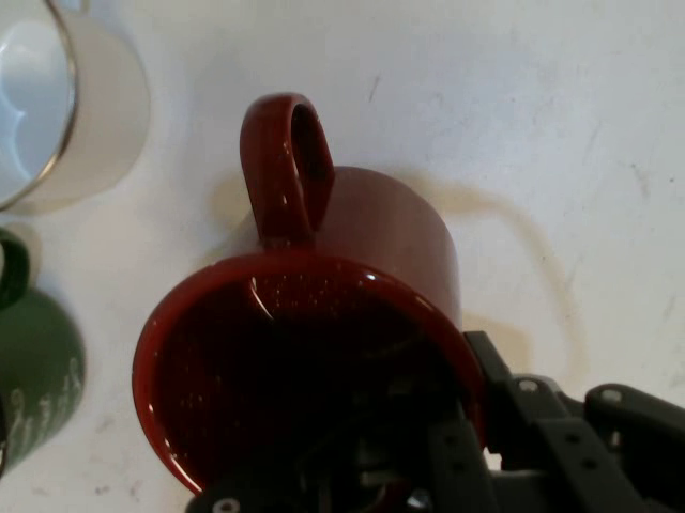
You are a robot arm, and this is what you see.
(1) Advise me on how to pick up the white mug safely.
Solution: Grip it firmly by the rim or body and keep it upright so that anything inside doesn't spill.
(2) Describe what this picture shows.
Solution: A dark red mug is seen up close by a black gripper, with a white mug and a green mug to the left on a pale, scuffed surface.
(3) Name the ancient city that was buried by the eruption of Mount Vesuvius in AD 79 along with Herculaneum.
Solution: Pompeii
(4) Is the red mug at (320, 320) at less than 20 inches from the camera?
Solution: yes
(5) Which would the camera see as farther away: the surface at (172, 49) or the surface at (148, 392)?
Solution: the surface at (172, 49)
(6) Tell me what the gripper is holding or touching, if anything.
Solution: A dark red mug
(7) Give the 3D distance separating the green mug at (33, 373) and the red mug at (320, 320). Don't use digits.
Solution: five inches
